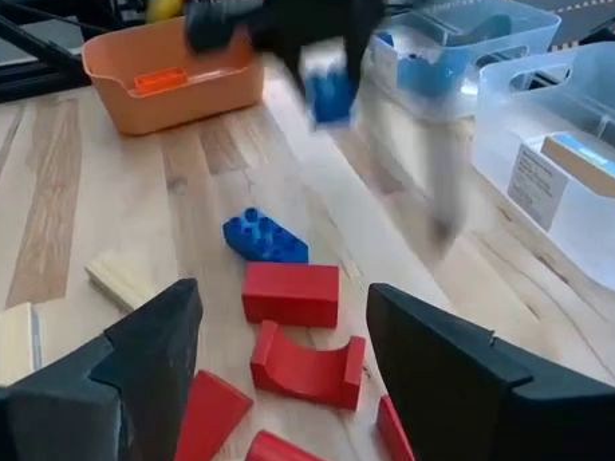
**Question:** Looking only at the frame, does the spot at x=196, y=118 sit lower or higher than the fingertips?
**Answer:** higher

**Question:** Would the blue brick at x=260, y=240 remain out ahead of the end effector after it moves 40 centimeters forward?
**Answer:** no

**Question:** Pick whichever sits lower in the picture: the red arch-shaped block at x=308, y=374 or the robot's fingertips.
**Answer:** the red arch-shaped block at x=308, y=374

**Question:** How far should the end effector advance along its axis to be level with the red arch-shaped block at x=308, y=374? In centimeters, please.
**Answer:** about 11.1 centimeters

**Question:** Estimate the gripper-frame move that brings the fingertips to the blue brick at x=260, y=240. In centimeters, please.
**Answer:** 0.4 centimeters left, 6.7 centimeters down, 20.5 centimeters forward

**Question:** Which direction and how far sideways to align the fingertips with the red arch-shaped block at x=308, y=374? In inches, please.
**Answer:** 0.9 inches right

